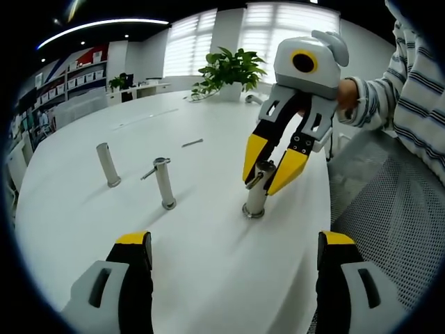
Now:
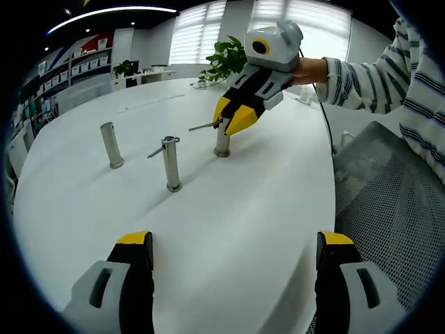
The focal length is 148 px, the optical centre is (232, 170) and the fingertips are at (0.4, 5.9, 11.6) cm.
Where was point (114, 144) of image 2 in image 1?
[110, 164]
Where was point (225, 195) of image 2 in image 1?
[219, 209]
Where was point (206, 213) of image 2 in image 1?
[200, 228]
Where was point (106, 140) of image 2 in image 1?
[102, 160]
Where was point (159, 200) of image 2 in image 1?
[155, 217]
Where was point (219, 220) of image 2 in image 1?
[213, 234]
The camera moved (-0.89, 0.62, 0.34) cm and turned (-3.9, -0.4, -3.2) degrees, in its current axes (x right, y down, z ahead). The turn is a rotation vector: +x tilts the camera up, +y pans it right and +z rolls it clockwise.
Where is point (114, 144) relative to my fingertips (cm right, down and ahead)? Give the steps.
Match in image 1: (110, 164)
Lens distortion: too large to triangulate
Depth by eye ≈ 15.4 cm
Right of the camera ≈ -16.2 cm
Down from the camera ≈ -3.5 cm
From the fingertips = (right, down, depth) - fingertips = (-16.2, -3.5, 15.4) - (0.4, 5.9, 11.6) = (-16.6, -9.4, 3.8) cm
If I closed now, would that point be between the fingertips? no
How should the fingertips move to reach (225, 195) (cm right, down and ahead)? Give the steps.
Match in image 1: (219, 209)
Lens distortion: small
With the camera's turn undone = (219, 209) rotated by (3.9, 0.4, 3.2) degrees = (218, 198)
Disparity in x = 218 - 225 = -7 px, too small to triangulate
Depth by eye ≈ 17.1 cm
Right of the camera = (x - centre x) · depth / focal length = (225 - 232) · 17.1 / 148 = -0.8 cm
Down from the camera = (y - centre y) · depth / focal length = (195 - 170) · 17.1 / 148 = 2.9 cm
From the fingertips = (right, down, depth) - fingertips = (-0.8, 2.9, 17.1) - (0.4, 5.9, 11.6) = (-1.2, -3.0, 5.5) cm
If I closed now, would that point be between the fingertips? no
